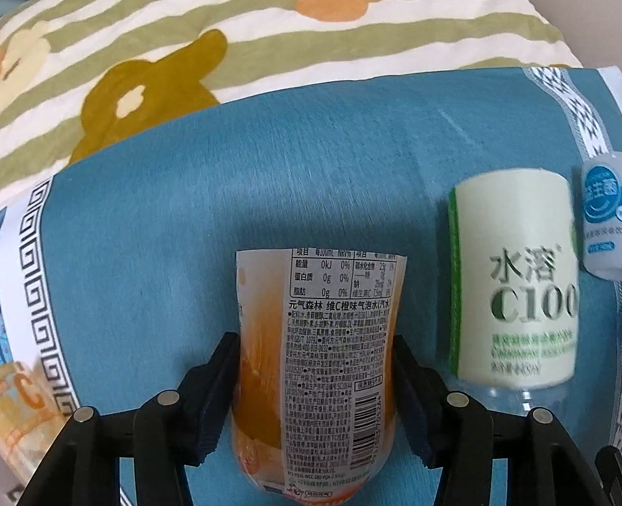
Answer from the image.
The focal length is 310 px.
Can you estimate how far the orange cup near <317, 370> is from the spot at pixel <456, 86>, in centimeters? A rough figure will do. about 19 cm
Judging from the image, how far is the spot at pixel <434, 86> from the spot at pixel <307, 68>, in centimeters? A rough figure will do. about 24 cm
what is distance between the spot at pixel <127, 371> and the spot at pixel <400, 151>
In centimeters, please. A rough figure will do. about 19 cm
Depth reading at the orange cup near <317, 370>, in centimeters? A rough figure will do. about 8 cm
Along the optical axis, what's the offset from the spot at pixel <127, 371> to the spot at pixel <456, 86>, in centimeters? A rough figure will do. about 3 cm
From the camera, how far is the spot at pixel <261, 122>, in centimeters? A rough figure will do. about 15 cm
